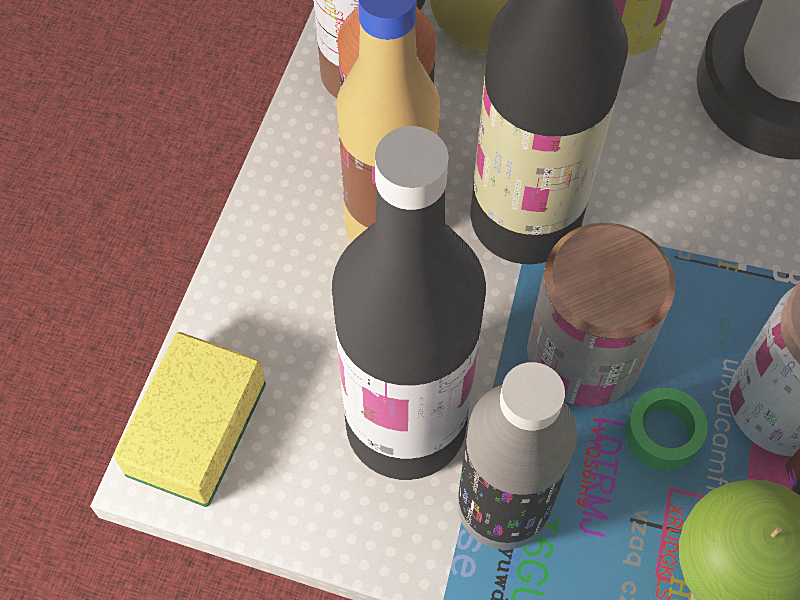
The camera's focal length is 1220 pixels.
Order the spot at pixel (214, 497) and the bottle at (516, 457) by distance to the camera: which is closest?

the bottle at (516, 457)

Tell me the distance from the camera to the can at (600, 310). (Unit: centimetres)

67.7 cm

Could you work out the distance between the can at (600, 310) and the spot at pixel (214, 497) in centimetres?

26.1 cm

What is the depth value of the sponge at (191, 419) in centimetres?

72.8 cm

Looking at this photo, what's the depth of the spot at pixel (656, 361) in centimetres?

78.3 cm

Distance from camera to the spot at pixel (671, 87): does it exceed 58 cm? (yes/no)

yes

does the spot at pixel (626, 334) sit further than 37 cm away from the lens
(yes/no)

yes

